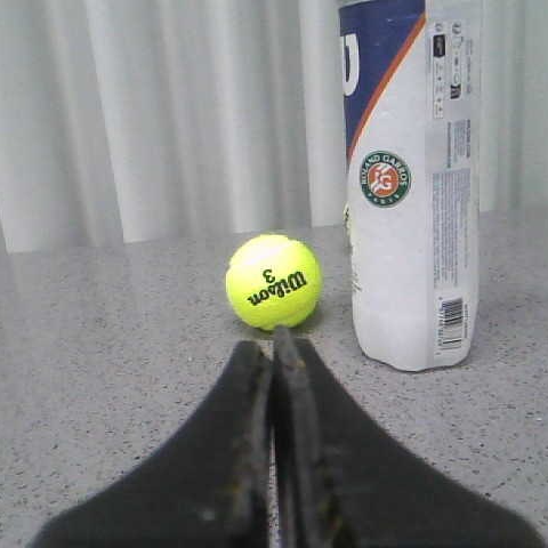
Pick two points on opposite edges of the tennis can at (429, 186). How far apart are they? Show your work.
True size ~ 6.8 cm
Edge pixels: (347, 186), (477, 186)
Size in pixels = 477 - 347 = 130 px
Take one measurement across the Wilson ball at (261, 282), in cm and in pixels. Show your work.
True size ~ 6.7 cm
Edge pixels: (225, 287), (321, 275)
Size in pixels = sqrt((321 - 225)**2 + (287 - 275)**2) = 97 px
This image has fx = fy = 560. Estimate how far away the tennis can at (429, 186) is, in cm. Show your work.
Distance = focal length * true size / size in pixels = 560 * 6.8 / 130 = 29.3 cm
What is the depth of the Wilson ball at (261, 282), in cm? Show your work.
Distance = focal length * true size / size in pixels = 560 * 6.7 / 97 = 38.7 cm
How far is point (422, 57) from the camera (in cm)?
27.0
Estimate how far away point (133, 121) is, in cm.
64.0
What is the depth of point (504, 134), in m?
0.655
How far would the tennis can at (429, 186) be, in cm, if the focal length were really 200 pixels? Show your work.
Distance = focal length * true size / size in pixels = 200 * 6.8 / 130 = 10.5 cm
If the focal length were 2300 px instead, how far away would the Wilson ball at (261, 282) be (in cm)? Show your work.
Distance = focal length * true size / size in pixels = 2300 * 6.7 / 97 = 158.9 cm
